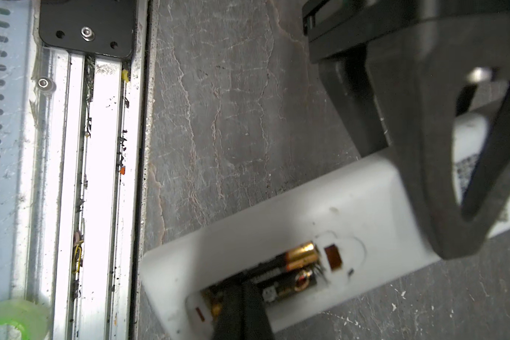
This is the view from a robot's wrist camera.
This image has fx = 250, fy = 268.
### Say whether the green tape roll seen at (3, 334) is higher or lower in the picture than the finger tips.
lower

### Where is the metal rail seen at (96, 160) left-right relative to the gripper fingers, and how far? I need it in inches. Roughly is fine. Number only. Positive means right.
-5

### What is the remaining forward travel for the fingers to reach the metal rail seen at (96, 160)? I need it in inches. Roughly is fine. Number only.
5

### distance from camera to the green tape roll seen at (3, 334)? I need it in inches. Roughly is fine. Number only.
8

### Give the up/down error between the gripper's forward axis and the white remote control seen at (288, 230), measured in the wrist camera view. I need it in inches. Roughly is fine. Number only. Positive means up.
1

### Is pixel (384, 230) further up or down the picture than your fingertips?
up

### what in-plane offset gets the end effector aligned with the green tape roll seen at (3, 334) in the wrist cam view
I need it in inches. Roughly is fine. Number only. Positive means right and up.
(-7, -5)

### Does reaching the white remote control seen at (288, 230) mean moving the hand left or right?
right

